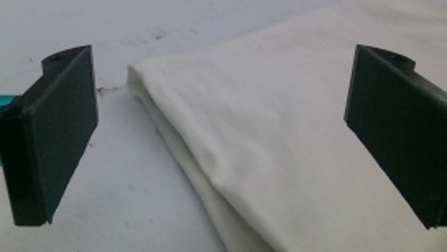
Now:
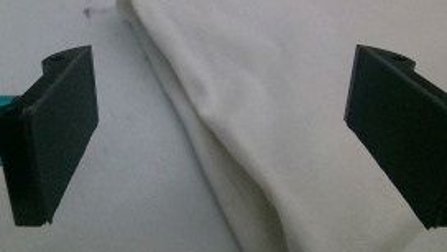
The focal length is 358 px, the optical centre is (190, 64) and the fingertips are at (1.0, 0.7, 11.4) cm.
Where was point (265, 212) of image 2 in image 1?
out of view
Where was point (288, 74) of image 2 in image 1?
[289, 140]
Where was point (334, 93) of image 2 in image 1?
[332, 155]
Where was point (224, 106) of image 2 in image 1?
[234, 174]
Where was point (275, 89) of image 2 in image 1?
[279, 155]
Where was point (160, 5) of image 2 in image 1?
[168, 83]
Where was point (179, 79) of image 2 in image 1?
[191, 151]
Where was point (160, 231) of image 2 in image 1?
out of view
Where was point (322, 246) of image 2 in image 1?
out of view
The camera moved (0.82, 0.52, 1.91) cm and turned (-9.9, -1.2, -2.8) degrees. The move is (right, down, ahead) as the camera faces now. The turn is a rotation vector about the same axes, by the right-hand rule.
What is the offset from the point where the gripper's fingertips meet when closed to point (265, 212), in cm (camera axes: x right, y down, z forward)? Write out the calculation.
Same point in image 1: out of view, so can't triangulate
Depth by eye ≈ 13.9 cm
Right of the camera = (x - centre x) * depth / focal length = (265 - 190) * 13.9 / 358 = 2.9 cm
Down from the camera = (y - centre y) * depth / focal length = (212 - 64) * 13.9 / 358 = 5.7 cm
From the fingertips = (right, down, depth) - fingertips = (2.9, 5.7, 13.9) - (1.0, 0.7, 11.4) = (1.9, 5.0, 2.5) cm
If I closed now, would that point be between the fingertips? no
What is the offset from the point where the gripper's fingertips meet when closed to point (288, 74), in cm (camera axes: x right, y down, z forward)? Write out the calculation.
Same point in image 1: (289, 140)
Lens distortion: small
Corrected for the turn = (289, 140) rotated by (9.9, 1.2, 2.8) degrees = (293, 82)
Disparity in y = 82 - 74 = 8 px, too small to triangulate
Depth by eye ≈ 19.5 cm
Right of the camera = (x - centre x) * depth / focal length = (288 - 190) * 19.5 / 358 = 5.3 cm
Down from the camera = (y - centre y) * depth / focal length = (74 - 64) * 19.5 / 358 = 0.5 cm
From the fingertips = (right, down, depth) - fingertips = (5.3, 0.5, 19.5) - (1.0, 0.7, 11.4) = (4.3, -0.2, 8.1) cm
If I closed now, would that point be between the fingertips? no
